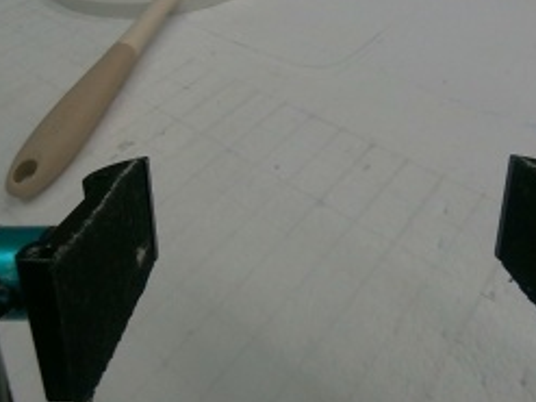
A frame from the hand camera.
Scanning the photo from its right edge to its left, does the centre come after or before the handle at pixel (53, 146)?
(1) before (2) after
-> (1)
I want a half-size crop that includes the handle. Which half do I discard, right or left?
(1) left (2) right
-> (2)
